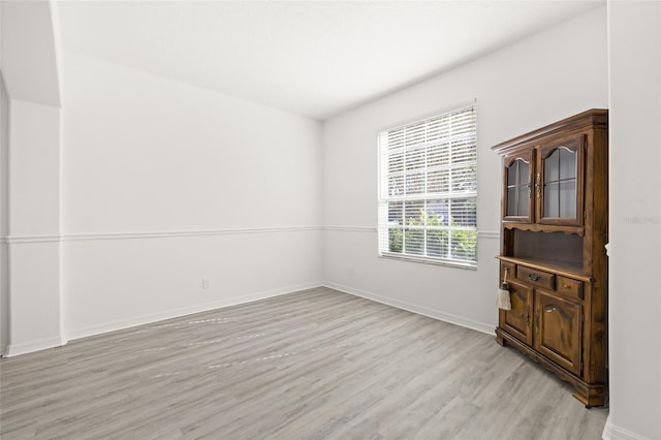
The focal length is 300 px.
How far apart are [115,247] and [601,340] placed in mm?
4410

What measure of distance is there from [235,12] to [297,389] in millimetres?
3004

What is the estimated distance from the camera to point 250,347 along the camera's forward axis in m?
2.85

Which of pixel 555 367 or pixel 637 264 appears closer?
pixel 637 264

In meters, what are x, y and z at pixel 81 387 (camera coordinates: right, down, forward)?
(-1.82, 1.22, 2.19)

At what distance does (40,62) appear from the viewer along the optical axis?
2266mm

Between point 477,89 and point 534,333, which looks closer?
point 534,333

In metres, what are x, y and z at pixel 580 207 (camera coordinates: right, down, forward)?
(1.70, -0.09, 2.04)

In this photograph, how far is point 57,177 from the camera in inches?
114

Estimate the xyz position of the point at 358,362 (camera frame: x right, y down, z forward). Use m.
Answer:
(0.24, 1.21, 2.57)

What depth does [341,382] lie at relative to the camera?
2254 mm

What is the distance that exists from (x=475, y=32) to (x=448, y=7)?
0.49 m

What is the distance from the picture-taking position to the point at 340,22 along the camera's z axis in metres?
2.60

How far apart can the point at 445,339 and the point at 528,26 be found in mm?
3003

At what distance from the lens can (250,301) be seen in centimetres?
438

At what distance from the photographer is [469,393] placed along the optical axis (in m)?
2.10

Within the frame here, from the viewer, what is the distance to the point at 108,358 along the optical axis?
263cm

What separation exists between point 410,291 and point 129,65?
14.0 ft

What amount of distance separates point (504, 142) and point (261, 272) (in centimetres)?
353

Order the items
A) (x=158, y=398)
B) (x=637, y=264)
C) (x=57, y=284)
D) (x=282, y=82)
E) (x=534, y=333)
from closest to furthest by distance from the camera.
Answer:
(x=637, y=264)
(x=158, y=398)
(x=534, y=333)
(x=57, y=284)
(x=282, y=82)

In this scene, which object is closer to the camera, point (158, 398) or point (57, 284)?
point (158, 398)

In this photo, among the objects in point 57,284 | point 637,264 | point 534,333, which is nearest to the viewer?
point 637,264

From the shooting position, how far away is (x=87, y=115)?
10.4 ft
